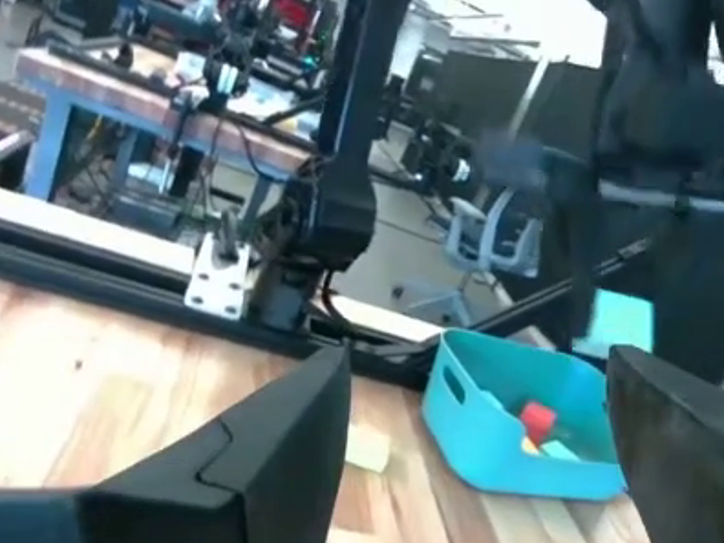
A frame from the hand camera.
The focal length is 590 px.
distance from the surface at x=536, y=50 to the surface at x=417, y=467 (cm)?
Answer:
410.7 centimeters
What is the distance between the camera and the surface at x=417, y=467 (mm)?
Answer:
477 millimeters
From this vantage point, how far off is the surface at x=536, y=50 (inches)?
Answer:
158.3 inches
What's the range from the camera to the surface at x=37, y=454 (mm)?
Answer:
358 millimeters
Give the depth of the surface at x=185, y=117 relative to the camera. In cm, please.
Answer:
152.0 centimeters
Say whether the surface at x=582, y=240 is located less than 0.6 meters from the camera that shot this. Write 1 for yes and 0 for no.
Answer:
1
